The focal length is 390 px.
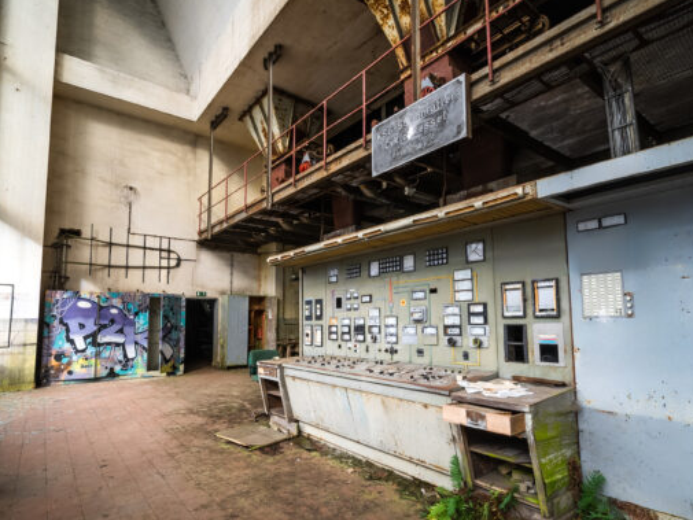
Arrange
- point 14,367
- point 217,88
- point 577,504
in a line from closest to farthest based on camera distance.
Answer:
point 577,504 < point 14,367 < point 217,88

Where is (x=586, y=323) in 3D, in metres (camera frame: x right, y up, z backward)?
(2.11, -0.57, -3.33)

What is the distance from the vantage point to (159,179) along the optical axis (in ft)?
41.1

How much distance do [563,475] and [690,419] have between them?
997 millimetres

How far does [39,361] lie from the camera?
940 cm

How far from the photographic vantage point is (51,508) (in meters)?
3.24

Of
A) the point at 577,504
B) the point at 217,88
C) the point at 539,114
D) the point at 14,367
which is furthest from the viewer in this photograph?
the point at 217,88

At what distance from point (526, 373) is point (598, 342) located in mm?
737

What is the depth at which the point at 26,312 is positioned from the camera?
908cm

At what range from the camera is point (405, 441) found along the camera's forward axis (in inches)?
150

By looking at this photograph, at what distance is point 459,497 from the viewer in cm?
313

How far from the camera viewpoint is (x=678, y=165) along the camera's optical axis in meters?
2.59

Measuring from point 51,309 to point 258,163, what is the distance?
756 cm

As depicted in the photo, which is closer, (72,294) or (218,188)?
(72,294)

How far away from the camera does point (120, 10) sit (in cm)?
1316

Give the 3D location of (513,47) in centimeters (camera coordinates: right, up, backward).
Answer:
(250, 313, -600)

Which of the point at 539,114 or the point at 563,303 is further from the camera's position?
the point at 539,114

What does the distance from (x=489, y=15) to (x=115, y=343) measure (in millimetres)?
11065

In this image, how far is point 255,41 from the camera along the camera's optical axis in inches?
360

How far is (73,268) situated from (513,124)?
11.2 meters

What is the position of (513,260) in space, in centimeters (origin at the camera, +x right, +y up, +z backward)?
(172, -2, -394)

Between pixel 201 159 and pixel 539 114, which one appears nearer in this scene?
pixel 539 114

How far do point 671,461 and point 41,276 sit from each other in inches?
495
